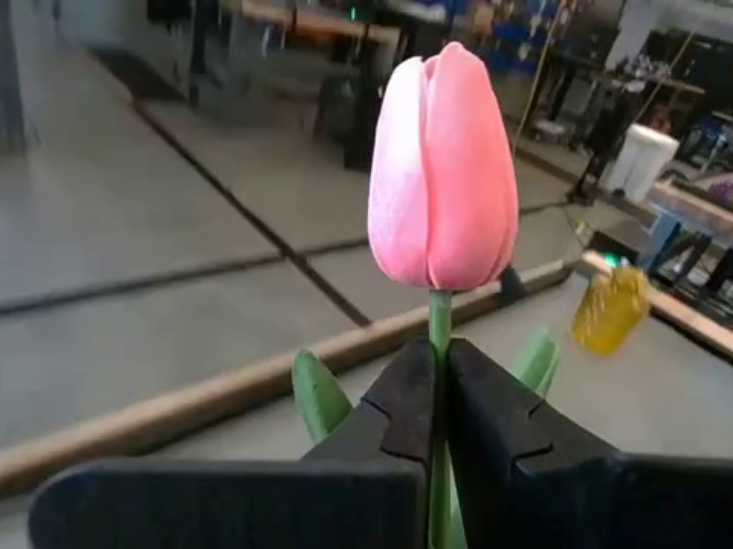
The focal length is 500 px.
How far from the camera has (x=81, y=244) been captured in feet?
6.751

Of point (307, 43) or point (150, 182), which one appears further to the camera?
point (307, 43)

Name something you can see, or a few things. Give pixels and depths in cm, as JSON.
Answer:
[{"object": "pink tulip", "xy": [437, 168], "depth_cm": 9.1}]

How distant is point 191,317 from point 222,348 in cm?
19.2

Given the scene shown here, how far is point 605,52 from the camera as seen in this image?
4.777 m

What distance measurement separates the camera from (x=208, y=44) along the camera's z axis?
11.828 feet

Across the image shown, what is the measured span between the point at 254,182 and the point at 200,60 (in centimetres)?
137.0

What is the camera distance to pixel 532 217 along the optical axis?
11.587 feet

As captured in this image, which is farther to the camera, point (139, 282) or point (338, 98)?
point (338, 98)

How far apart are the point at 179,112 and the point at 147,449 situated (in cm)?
377.7

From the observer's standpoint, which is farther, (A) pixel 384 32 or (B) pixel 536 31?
(B) pixel 536 31

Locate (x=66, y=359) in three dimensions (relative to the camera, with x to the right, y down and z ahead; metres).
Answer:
(-0.905, 0.257, 1.538)

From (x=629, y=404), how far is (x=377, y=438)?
1.749 ft

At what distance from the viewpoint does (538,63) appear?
5087 millimetres

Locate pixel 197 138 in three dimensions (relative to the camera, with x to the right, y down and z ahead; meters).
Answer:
(-1.110, -0.903, 3.340)

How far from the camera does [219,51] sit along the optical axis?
3540 mm

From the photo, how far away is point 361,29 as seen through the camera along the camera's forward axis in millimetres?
3403

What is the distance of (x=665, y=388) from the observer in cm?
54.0
